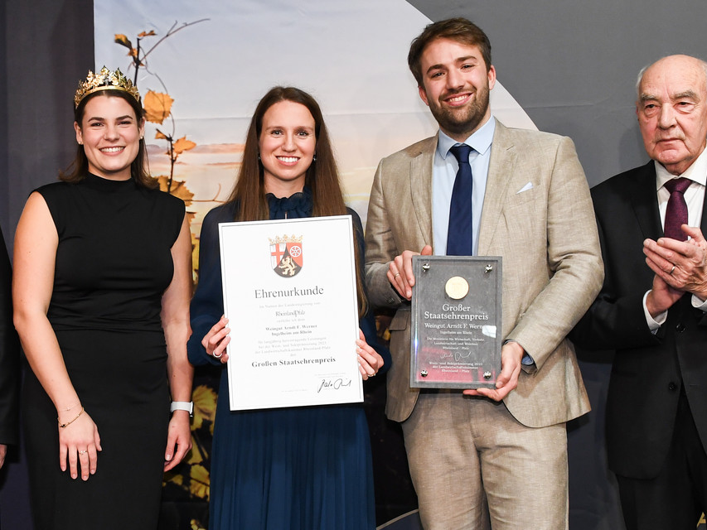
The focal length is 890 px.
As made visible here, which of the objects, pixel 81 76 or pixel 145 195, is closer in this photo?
pixel 145 195

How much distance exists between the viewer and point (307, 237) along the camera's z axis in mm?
2329

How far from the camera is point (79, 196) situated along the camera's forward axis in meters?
2.33

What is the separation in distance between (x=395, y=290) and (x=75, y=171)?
0.94 m

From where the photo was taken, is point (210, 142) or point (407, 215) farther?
point (210, 142)

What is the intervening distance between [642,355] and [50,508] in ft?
5.50

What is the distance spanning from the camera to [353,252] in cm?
236

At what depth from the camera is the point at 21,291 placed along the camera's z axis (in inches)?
88.1

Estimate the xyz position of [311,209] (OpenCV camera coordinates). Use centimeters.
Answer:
(-12, -15, 247)

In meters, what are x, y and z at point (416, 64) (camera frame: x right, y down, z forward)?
(0.16, -0.55, 2.58)

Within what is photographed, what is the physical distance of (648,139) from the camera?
8.72 ft

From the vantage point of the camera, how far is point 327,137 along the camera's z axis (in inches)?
100

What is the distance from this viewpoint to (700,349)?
2559mm

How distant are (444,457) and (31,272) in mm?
1236

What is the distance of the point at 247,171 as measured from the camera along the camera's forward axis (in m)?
2.46

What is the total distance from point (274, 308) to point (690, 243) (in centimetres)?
104

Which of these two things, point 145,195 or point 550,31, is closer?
point 145,195

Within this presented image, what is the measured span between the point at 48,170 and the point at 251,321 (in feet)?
4.53

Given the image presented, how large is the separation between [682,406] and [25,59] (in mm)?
2497

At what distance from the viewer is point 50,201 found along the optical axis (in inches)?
89.9

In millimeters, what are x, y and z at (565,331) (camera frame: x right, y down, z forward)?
(539, 181, 2421)
